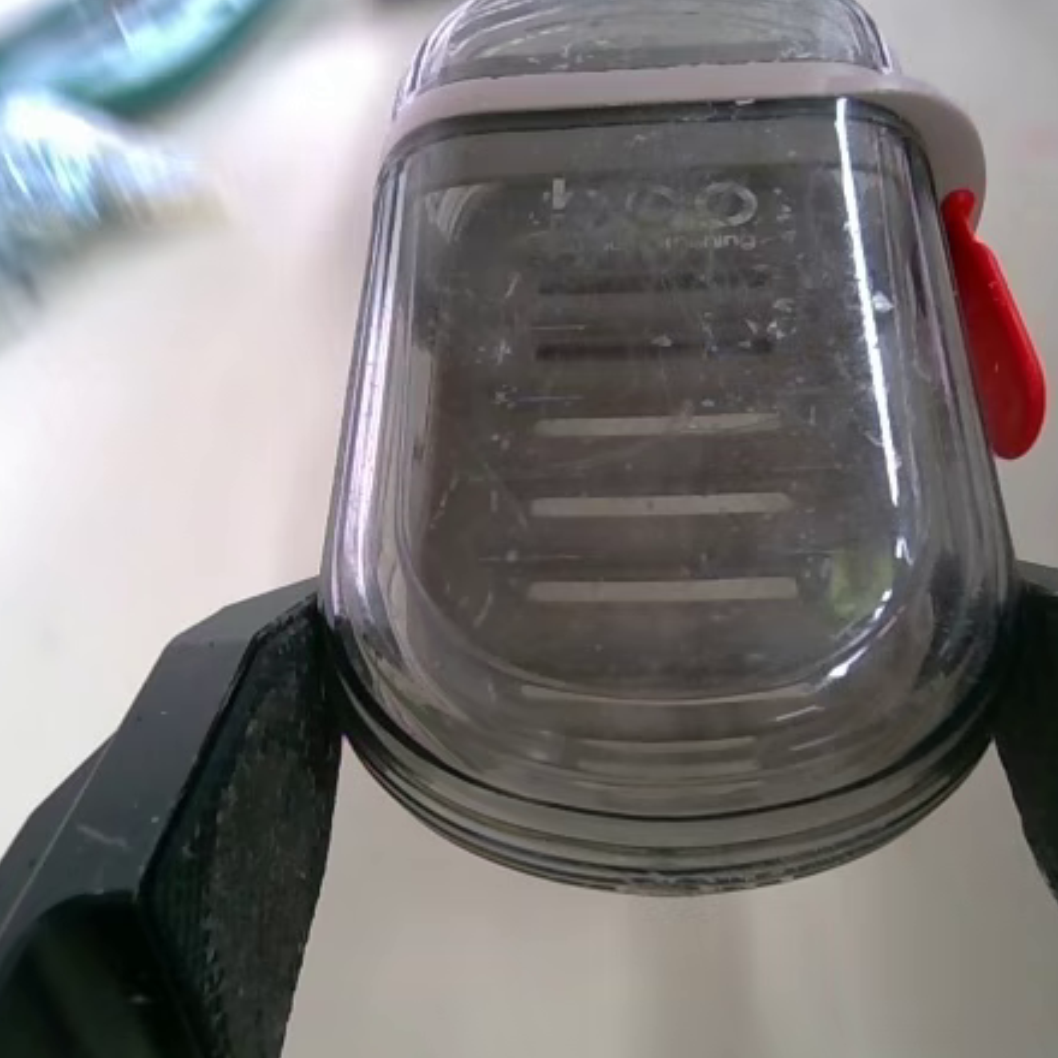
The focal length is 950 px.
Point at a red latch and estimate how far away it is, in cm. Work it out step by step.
Position in the image: (1006, 366)
Opposite edges: (973, 195), (1023, 450)
Apparent size = √((1023 − 973)² + (450 − 195)²) = 260 px
True size ≈ 3.0 cm
Depth = focal length × true size / apparent size = 950 × 3.0 / 260 = 11.0 cm
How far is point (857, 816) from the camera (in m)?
0.078
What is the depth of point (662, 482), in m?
0.086
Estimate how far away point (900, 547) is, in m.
0.081
